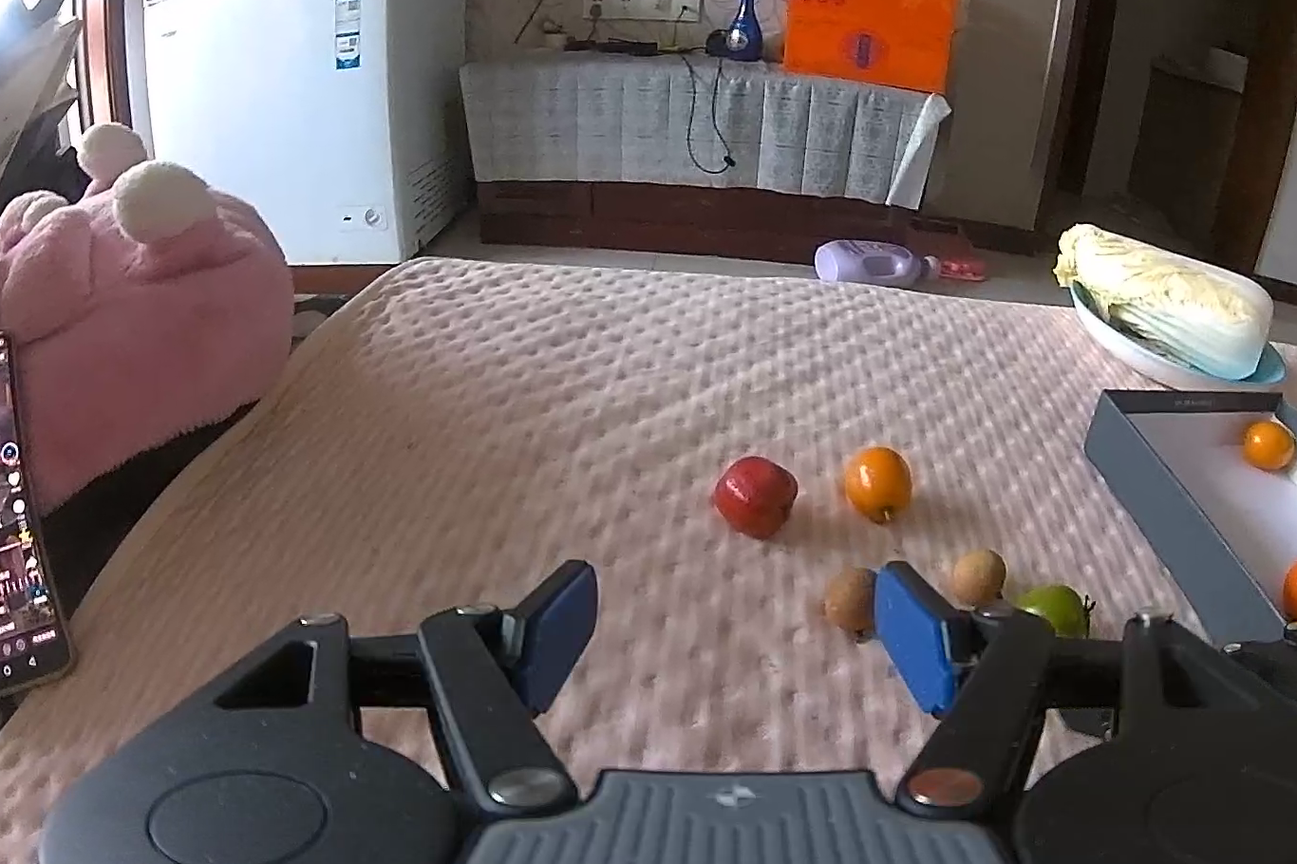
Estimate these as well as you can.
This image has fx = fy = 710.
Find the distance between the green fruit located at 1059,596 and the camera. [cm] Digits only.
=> 25.8
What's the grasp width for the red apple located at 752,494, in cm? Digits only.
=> 3.4
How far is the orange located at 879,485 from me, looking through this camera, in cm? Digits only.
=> 31.9
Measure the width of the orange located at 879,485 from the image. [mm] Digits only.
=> 34
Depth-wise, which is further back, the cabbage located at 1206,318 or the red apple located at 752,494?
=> cabbage
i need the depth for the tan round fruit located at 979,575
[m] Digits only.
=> 0.278
